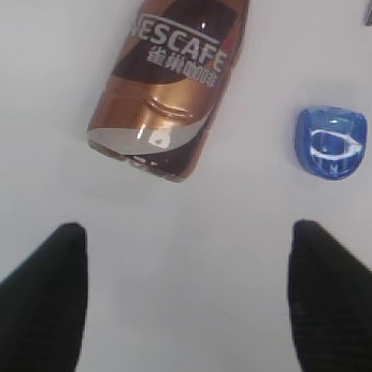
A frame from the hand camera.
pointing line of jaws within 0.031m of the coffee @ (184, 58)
Yes
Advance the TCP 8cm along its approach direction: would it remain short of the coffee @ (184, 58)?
Yes
